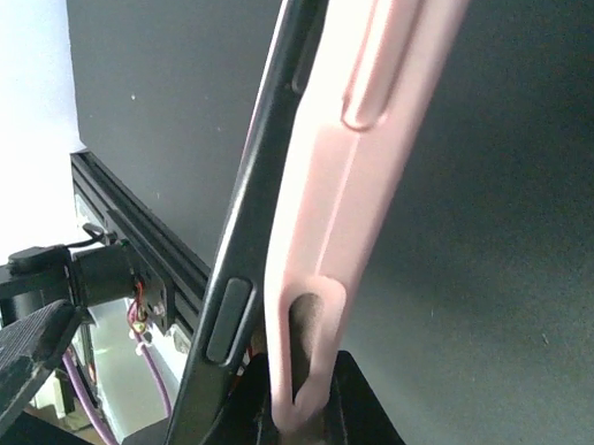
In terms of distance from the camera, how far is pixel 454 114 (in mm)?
170

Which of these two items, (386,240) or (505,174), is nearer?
(505,174)

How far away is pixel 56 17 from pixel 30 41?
0.052 metres

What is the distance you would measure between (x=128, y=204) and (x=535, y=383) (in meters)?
0.491

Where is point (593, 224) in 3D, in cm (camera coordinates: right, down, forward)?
(9.1, 0.1, 13.9)

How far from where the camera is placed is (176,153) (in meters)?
0.382

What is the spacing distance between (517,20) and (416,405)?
0.551 feet

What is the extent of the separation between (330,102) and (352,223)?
14 millimetres

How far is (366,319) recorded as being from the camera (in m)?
0.230

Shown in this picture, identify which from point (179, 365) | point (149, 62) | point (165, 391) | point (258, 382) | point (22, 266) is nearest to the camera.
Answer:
point (258, 382)

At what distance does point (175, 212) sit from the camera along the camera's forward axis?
408mm

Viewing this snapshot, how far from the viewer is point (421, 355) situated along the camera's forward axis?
0.206m

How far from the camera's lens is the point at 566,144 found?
14.1 cm

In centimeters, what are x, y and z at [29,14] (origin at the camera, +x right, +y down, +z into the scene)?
(-37.6, -29.3, 61.6)

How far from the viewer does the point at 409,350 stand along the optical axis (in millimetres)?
211

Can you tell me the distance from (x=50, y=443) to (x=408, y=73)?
162mm

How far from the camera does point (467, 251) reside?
0.578 ft

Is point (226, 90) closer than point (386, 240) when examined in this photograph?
No

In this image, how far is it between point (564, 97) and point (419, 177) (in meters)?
0.062

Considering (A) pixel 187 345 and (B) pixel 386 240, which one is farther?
(A) pixel 187 345

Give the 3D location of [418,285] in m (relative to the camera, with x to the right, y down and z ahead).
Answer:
(0.053, 0.028, 0.199)

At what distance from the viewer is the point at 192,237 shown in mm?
387

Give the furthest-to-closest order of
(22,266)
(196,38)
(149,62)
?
(22,266) > (149,62) > (196,38)
